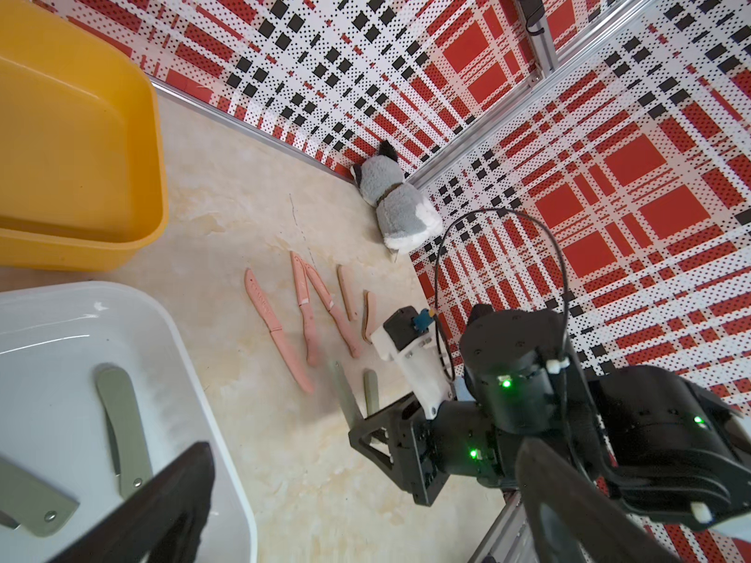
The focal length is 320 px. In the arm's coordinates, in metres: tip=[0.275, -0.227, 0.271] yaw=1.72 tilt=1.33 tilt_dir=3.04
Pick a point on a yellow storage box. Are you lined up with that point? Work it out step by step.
Yellow storage box: at (38, 174)
Going straight down, the gripper lands at: (111, 540)
Offset right in the image ≈ -0.181 m
Offset up in the image ≈ 0.240 m
Image right, in the arm's axes = (cos(yaw), sin(yaw)) = (cos(1.72), sin(1.72)) = (-0.149, 0.989)
Image up, in the arm's axes = (-sin(yaw), cos(yaw)) = (-0.989, -0.149)
Move = offset right × image right + offset up × image up = -0.181 × (-0.149, 0.989) + 0.240 × (-0.989, -0.149) = (-0.210, -0.215) m
New position = tip + move = (0.275, -0.227) + (-0.210, -0.215) = (0.065, -0.442) m
Length of the move = √((-0.210)² + (-0.215)²) = 0.301 m
Lined up (within 0.02 m)? 0.301 ≥ 0.02, so no
